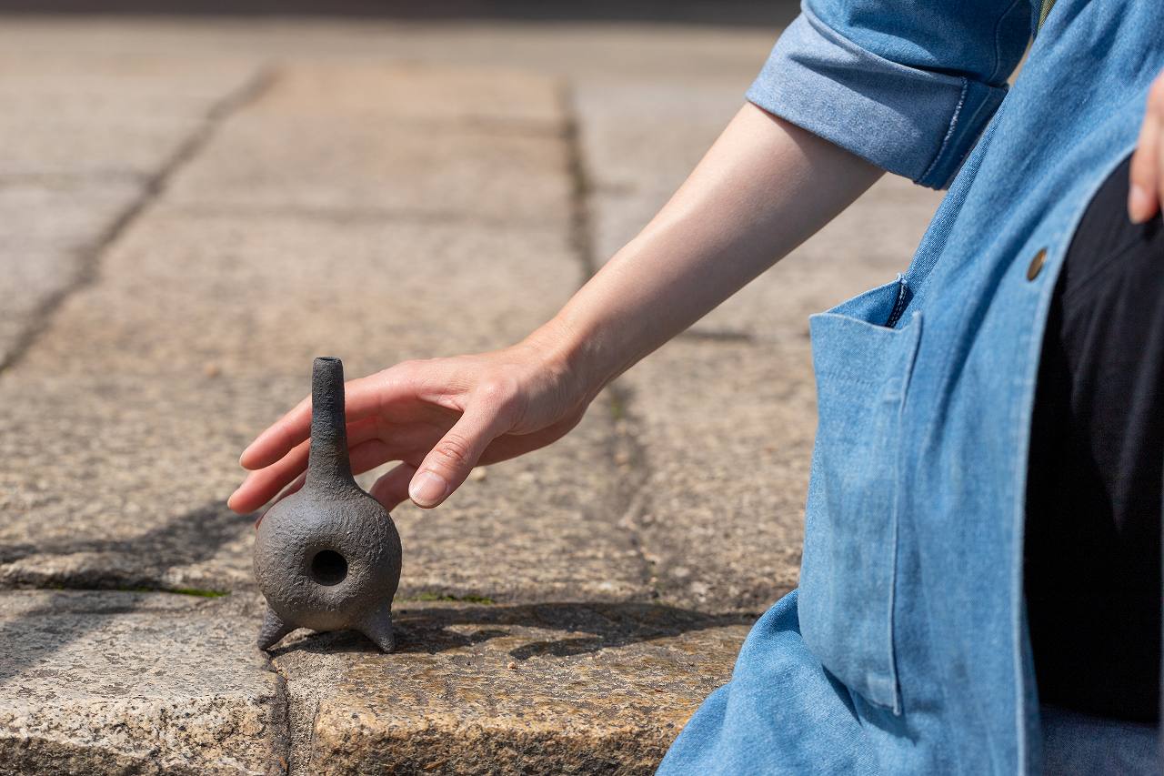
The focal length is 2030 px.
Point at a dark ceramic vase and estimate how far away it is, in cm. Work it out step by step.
Location: (327, 538)
Endpoints: (327, 357), (327, 628)
Size in pixels = 628 - 357 = 271 px
Actual size ≈ 15.1 cm
Distance from the camera = focal length · actual size / size in pixels = 2030 · 15.1 / 271 = 113.1 cm
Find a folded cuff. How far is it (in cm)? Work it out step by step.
Location: (874, 102)
Endpoints: (765, 65), (977, 139)
Size in pixels = √((977 - 765)² + (139 - 65)²) = 225 px
Actual size ≈ 12.2 cm
Distance from the camera = focal length · actual size / size in pixels = 2030 · 12.2 / 225 = 110.1 cm
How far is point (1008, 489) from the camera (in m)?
0.920
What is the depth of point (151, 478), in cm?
143.6
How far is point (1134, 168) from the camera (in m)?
0.920
